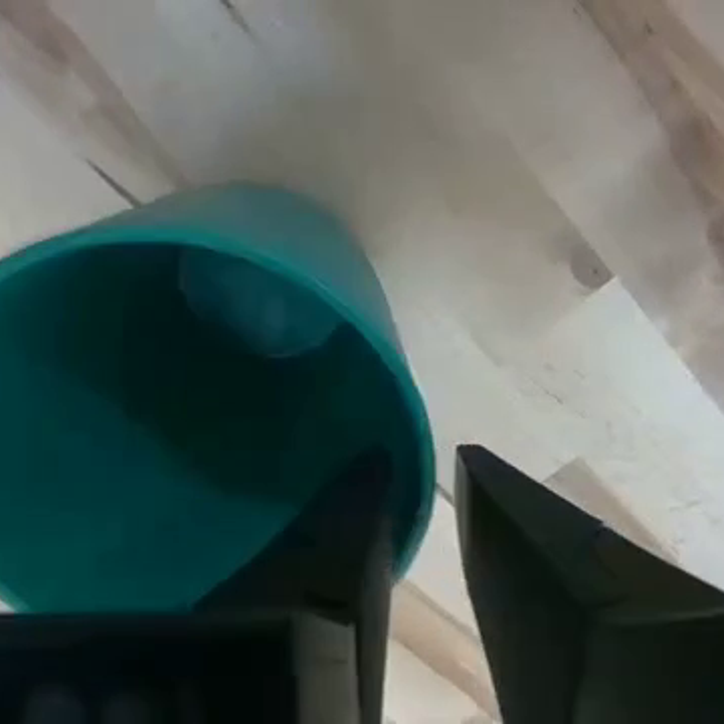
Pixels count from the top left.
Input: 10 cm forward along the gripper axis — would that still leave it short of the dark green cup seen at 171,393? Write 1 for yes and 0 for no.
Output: 0
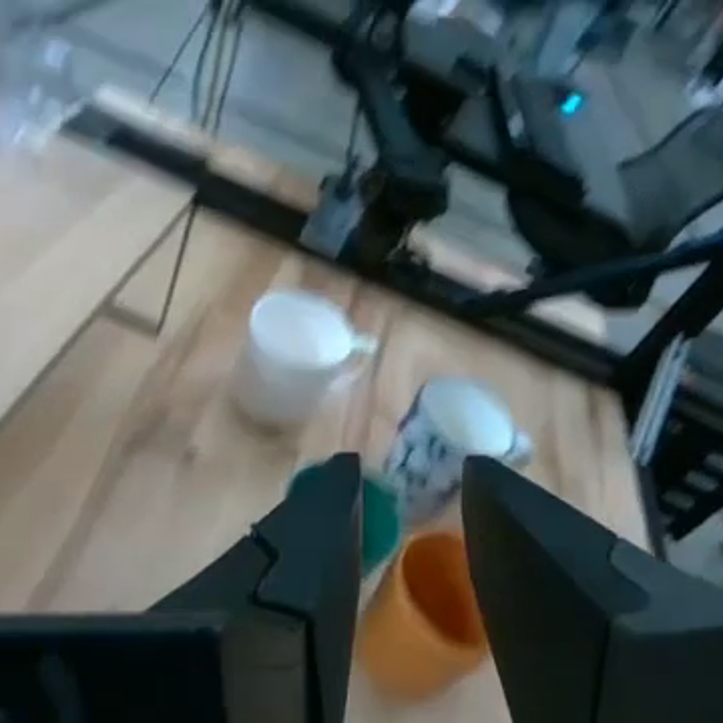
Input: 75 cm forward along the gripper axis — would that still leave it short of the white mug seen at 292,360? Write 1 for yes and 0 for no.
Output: 0
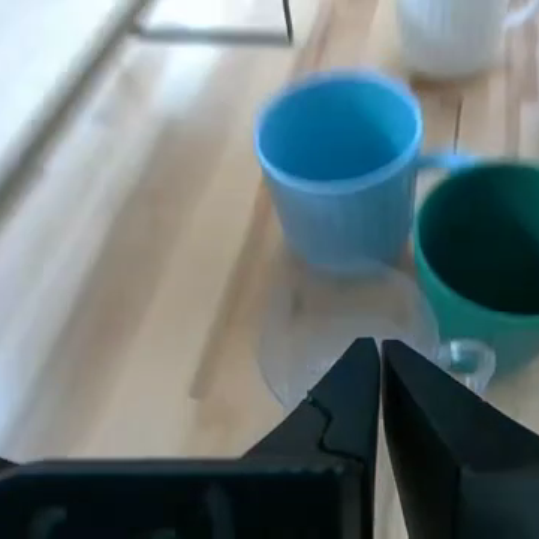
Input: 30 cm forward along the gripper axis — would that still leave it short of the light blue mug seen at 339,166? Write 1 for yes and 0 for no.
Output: 0
